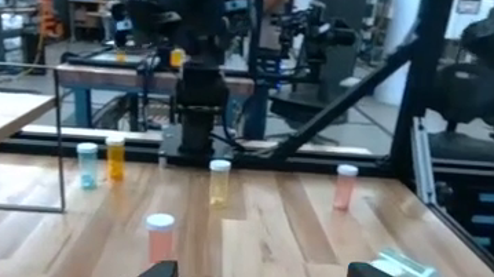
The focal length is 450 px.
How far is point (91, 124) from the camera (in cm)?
186.3
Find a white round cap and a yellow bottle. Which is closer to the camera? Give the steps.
White round cap: pixel (161, 222), depth ≈ 43.9 cm
Yellow bottle: pixel (219, 166), depth ≈ 60.1 cm
Depths: 43.9 < 60.1
Closer to the camera: white round cap
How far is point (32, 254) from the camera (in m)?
0.472
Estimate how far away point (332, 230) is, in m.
0.578
